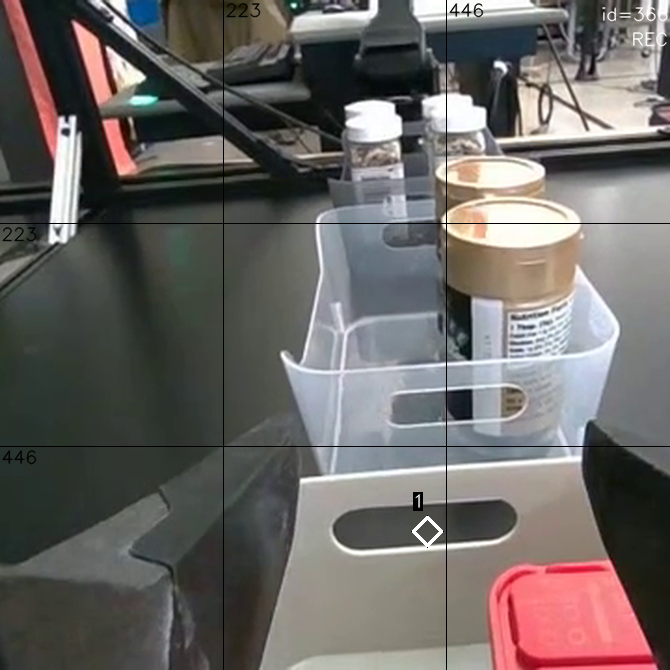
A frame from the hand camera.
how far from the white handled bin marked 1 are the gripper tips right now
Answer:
Estimated at 16.5 cm.
